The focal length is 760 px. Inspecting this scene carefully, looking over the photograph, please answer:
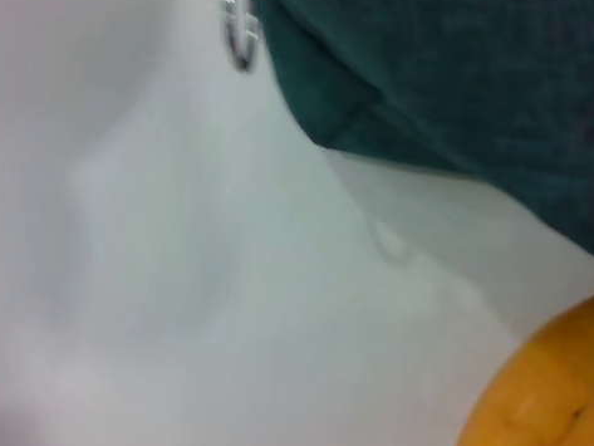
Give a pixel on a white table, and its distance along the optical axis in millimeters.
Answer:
[157,319], 256 millimeters

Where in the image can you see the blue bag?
(495, 81)

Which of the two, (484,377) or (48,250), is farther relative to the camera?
(48,250)

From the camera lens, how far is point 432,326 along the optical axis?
0.770 feet

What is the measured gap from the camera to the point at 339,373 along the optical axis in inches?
9.40

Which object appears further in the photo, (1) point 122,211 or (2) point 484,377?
(1) point 122,211

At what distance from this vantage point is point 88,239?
26.9 centimetres

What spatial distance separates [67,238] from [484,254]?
0.144 metres

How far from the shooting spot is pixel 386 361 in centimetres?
23.6

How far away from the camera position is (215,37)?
27.5 centimetres

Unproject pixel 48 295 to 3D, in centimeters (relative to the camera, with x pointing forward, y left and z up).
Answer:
(26.7, 8.6, -2.5)

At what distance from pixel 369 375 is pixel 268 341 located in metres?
0.035

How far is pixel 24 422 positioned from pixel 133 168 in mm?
94

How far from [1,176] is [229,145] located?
3.38 inches

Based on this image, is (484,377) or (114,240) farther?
(114,240)

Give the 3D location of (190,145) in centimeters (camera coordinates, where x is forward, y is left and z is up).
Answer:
(27.1, 3.8, 2.8)

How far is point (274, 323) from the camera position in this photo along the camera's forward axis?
24.8cm

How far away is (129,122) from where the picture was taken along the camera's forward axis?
0.912 feet

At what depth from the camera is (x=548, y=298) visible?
0.225 metres
